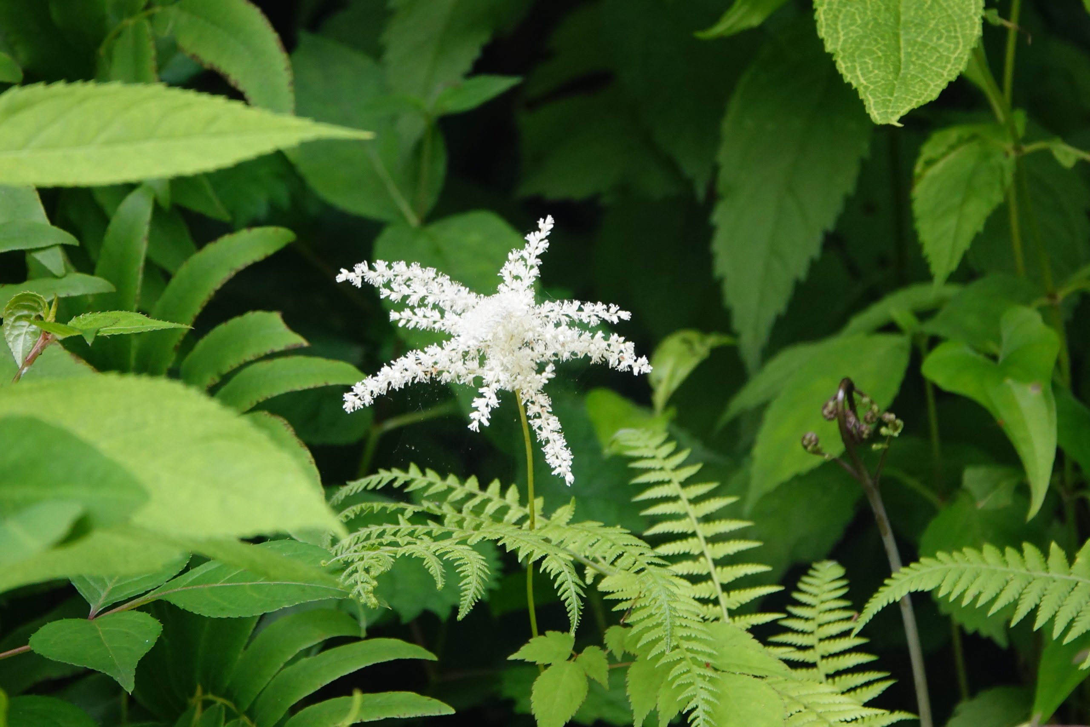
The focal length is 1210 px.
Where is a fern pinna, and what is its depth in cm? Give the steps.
Pixel: (693, 525)
Opposite edges: (635, 429), (750, 624)
Size in pixels = √((750 − 635)² + (624 − 429)²) = 226 px
True size ≈ 8.0 cm
Depth = focal length × true size ÷ size in pixels = 1210 × 8.0 ÷ 226 = 42.8 cm
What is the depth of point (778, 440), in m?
0.50
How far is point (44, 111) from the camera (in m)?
0.29
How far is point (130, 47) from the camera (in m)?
0.51
